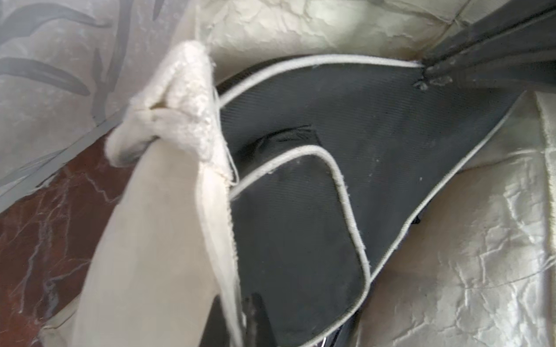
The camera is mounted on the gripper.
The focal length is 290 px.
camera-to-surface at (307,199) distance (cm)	14.5
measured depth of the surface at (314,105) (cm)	13.3
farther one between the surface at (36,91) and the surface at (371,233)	surface at (36,91)
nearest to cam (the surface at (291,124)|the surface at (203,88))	surface at (203,88)
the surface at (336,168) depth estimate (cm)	14.5
